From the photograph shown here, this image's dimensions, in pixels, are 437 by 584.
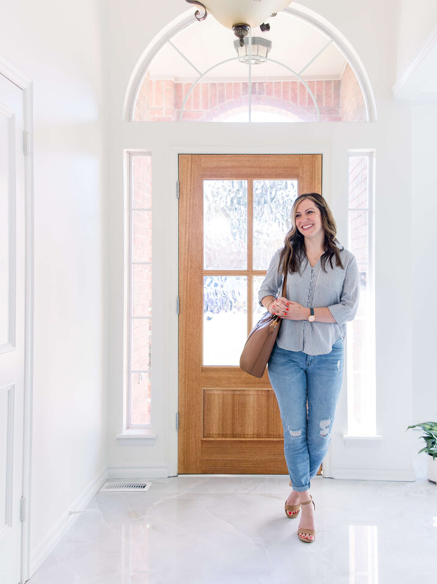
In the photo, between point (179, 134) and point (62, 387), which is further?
point (179, 134)

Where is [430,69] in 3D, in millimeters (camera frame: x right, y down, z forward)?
(1058, -1110, 2377)

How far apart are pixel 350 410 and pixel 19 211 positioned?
2.19 meters

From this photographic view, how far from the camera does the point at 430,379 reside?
10.5 ft

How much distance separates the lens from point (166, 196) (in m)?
2.88

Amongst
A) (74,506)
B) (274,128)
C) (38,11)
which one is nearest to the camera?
(38,11)

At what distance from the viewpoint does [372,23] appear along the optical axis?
9.11 feet

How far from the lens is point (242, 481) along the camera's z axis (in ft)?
9.24

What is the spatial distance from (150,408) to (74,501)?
699 millimetres

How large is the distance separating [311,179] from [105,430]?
6.28 feet

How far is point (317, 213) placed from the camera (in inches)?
87.8

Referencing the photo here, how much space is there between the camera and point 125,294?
291cm

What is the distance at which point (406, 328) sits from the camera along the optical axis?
9.24ft

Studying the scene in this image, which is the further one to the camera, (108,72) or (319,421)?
(108,72)

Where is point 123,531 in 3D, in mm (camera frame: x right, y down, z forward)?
(-433, 1095, 2242)

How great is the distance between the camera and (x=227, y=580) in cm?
185

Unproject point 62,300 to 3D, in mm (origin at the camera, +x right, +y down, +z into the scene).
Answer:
(-710, 39, 2206)

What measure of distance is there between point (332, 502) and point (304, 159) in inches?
75.1

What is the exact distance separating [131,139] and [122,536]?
211 centimetres

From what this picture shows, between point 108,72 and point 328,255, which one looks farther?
point 108,72

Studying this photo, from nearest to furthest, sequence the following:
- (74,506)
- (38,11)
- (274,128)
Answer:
1. (38,11)
2. (74,506)
3. (274,128)

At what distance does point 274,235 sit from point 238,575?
179 centimetres

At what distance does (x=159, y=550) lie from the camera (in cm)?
208
